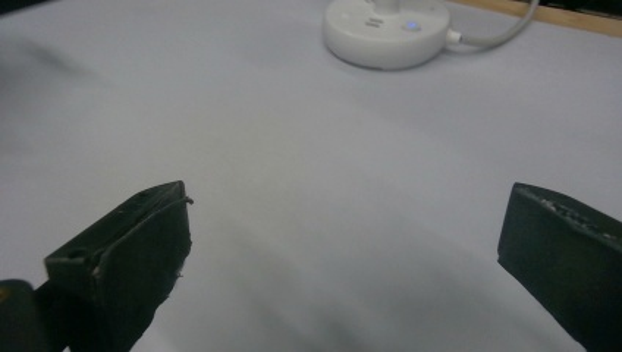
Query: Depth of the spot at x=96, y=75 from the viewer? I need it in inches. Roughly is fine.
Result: ~12 in
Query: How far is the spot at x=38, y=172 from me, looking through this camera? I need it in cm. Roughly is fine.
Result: ~22 cm
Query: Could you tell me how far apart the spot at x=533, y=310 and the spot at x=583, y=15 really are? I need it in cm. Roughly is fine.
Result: ~41 cm
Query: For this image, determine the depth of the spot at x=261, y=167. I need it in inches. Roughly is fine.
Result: ~8 in
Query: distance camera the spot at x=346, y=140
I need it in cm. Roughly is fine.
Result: ~23 cm
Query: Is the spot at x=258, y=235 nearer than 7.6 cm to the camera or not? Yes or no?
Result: no
